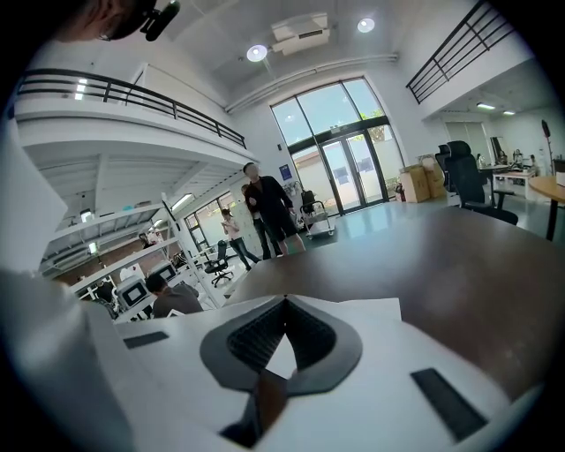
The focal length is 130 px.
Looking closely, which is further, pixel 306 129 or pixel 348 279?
pixel 306 129

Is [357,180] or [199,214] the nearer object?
[357,180]

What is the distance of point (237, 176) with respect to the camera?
4266 mm

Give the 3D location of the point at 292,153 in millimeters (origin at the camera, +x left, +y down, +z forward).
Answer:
(-230, -2467, 4032)

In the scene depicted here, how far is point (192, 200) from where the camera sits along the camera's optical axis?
15.674 feet

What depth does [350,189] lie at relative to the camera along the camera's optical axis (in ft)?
13.149

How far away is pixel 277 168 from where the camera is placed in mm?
4028

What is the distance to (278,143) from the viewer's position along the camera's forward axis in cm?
383.2

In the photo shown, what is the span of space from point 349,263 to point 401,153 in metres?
5.126

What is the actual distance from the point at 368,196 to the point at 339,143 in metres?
1.976

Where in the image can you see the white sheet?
[375, 310]

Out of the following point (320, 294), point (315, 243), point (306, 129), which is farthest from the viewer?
point (306, 129)

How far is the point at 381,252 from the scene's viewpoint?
1.526 feet

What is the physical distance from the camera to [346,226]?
318.6 cm

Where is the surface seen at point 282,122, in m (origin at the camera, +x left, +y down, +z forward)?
(0.122, -3.587, 3.808)

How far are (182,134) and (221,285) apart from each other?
3.279m

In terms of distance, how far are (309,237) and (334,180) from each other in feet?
7.149

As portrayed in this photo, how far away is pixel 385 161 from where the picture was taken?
3.454m
